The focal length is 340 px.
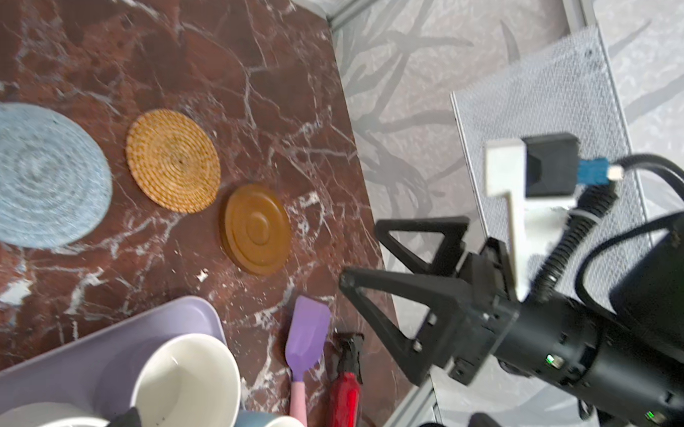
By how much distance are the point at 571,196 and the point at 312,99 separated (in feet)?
1.531

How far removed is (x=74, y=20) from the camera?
30.1 cm

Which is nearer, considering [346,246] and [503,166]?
[503,166]

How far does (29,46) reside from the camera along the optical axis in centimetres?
26.5

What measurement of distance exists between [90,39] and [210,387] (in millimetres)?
324

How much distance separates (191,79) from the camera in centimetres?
39.7

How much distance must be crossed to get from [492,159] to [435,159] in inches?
19.59

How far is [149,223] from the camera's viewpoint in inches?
12.39

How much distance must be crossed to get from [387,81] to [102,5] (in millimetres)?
523

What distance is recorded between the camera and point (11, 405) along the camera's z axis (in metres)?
0.201

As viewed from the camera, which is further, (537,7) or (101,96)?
(537,7)

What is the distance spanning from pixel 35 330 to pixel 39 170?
0.117 meters

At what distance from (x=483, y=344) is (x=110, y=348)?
0.936ft

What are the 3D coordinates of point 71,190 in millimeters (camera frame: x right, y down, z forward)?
(-227, -18, 260)

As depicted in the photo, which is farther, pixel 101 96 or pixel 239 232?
pixel 239 232

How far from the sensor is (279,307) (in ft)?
1.414

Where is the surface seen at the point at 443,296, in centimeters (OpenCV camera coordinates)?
(5.5, 4.5, 19.6)

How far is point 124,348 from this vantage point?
10.49 inches

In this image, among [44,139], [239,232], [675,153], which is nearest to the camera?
[44,139]

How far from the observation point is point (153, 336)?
28.9cm

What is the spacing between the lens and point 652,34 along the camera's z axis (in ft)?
1.756

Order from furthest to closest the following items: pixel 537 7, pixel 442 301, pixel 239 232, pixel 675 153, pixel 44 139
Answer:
pixel 537 7 → pixel 675 153 → pixel 239 232 → pixel 44 139 → pixel 442 301

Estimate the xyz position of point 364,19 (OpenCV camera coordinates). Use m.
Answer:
(0.040, -0.373, 0.744)
